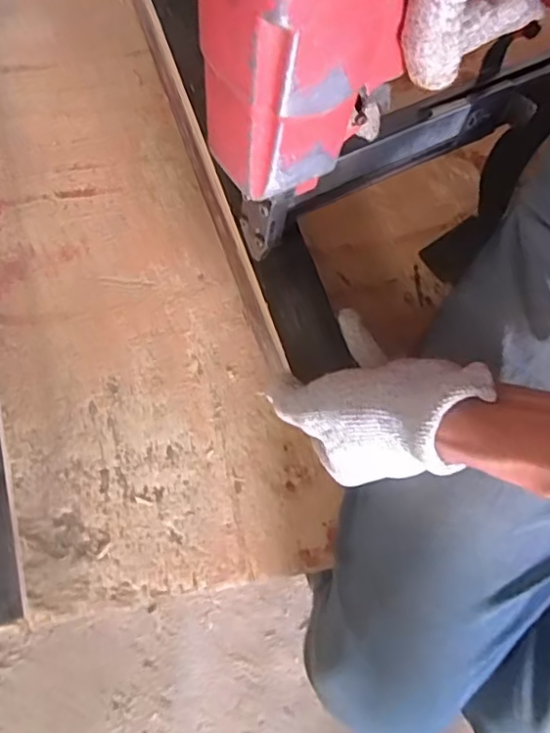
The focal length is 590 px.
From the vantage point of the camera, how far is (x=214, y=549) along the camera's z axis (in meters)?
0.46

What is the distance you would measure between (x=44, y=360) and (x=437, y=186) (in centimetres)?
36.5

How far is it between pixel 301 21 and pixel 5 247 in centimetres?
33.7

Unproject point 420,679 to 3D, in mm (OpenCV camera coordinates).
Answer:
(88, 193, 420)

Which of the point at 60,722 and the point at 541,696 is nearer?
the point at 541,696

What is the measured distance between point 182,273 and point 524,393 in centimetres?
26.8

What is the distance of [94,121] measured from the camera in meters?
0.48

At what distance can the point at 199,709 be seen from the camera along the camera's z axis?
42.18 inches

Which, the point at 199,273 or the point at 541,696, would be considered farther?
the point at 541,696

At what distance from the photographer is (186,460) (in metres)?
0.47

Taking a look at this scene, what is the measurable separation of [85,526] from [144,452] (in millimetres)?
68

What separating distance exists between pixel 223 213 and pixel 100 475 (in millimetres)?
222

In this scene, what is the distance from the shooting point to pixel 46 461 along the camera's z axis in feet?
1.47

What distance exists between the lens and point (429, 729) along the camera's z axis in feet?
1.42

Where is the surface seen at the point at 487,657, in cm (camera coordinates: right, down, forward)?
(13.2, 18.1, 42.7)

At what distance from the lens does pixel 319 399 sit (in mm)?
363

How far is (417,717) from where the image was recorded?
1.398 feet

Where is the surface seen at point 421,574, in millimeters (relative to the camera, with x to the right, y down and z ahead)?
(93, 132, 425)

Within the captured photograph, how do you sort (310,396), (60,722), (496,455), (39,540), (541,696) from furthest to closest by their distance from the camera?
(60,722) → (541,696) → (39,540) → (310,396) → (496,455)

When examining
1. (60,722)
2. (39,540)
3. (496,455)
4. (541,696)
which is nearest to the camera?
(496,455)

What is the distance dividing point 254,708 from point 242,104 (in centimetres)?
107.5

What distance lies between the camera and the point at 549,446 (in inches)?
12.07
